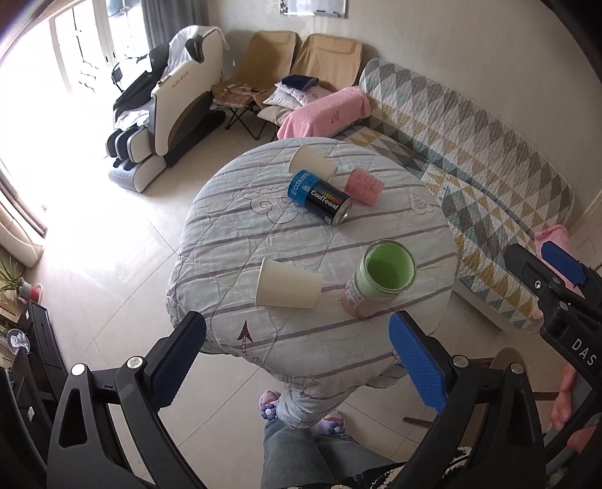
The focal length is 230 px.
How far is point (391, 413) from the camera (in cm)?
78.7
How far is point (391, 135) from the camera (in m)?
1.217
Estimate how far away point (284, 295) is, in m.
0.309
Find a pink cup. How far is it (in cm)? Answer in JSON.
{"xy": [362, 186], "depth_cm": 42.4}
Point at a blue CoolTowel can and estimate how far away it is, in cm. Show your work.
Position in the image: (310, 192)
Opposite edges: (311, 211), (328, 183)
Size in the image = √((328 − 311)² + (211 − 183)²) = 33 px
True size ≈ 6.1 cm
Depth = focal length × true size / size in the image = 230 × 6.1 / 33 = 42.5 cm
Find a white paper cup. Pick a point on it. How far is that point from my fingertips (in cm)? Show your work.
Where the fingertips would meet: at (295, 307), depth ≈ 13.1 cm
White paper cup: at (285, 286), depth ≈ 30.9 cm
Forward = object depth − fingertip depth = 30.9 − 13.1 = 17.8 cm
Right of the fingertips ≈ -1.3 cm
Down from the fingertips ≈ 1.7 cm
Straight-line distance = √(forward² + right² + down²) = √(17.8² + (-1.3)² + 1.7²) = 17.9 cm
